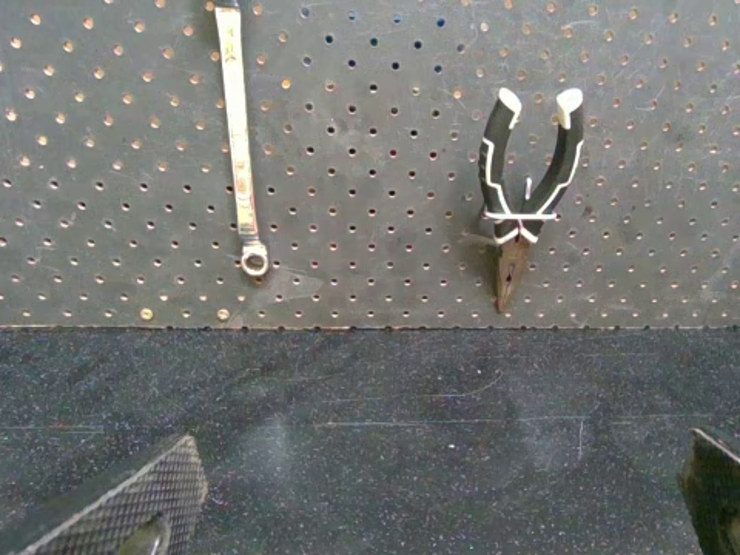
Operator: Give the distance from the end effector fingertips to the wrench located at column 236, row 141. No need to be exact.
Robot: 27 cm
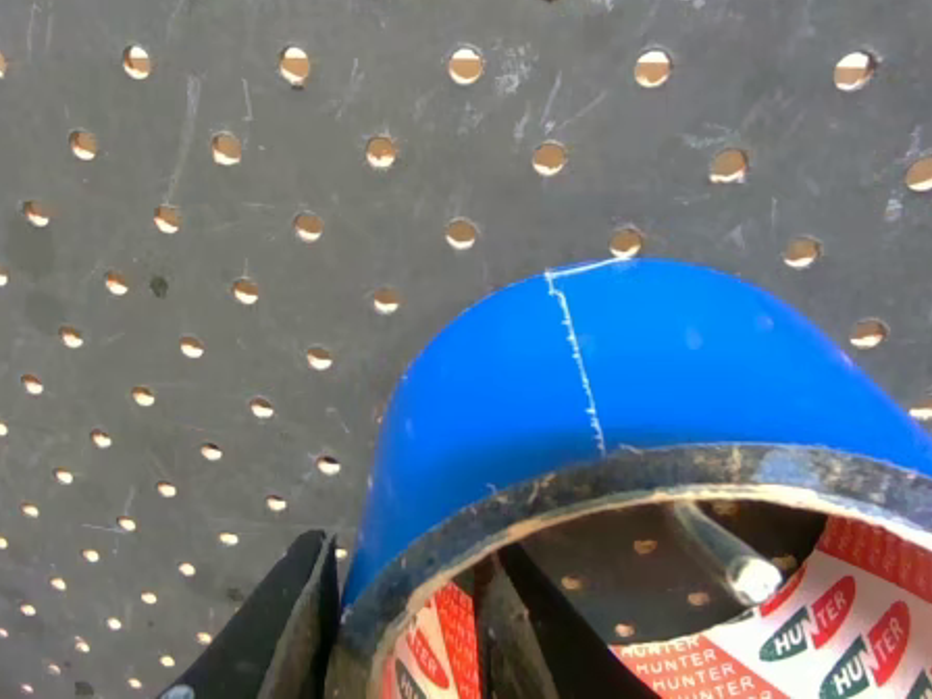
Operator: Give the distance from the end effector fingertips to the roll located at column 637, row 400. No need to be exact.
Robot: 4 cm
